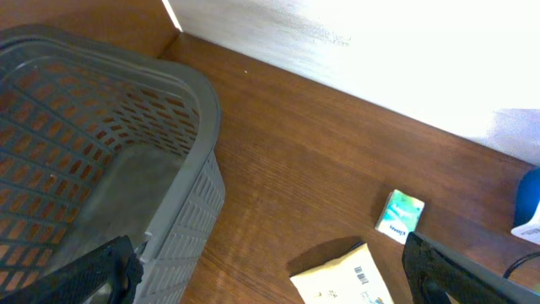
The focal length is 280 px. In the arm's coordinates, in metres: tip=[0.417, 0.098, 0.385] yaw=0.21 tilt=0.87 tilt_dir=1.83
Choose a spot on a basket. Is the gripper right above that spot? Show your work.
Basket: at (194, 100)
Going straight down, the gripper lands at: (284, 266)
Gap right in the image ~ -0.079 m
Gap up in the image ~ 0.141 m
Image right, in the arm's axes = (cos(yaw), sin(yaw)) = (cos(0.21), sin(0.21)) = (0.978, 0.208)
Image up, in the arm's axes = (-sin(yaw), cos(yaw)) = (-0.208, 0.978)
Move = gap right * image right + gap up * image up = -0.079 * (0.978, 0.208) + 0.141 * (-0.208, 0.978) = (-0.107, 0.121) m
Goal = tip + move = (0.417, 0.098) + (-0.107, 0.121) = (0.310, 0.219) m
Distance to move = sqrt((-0.107)**2 + 0.121**2) = 0.162 m
Lined up (within 0.02 m)? 0.162 >= 0.02, so no
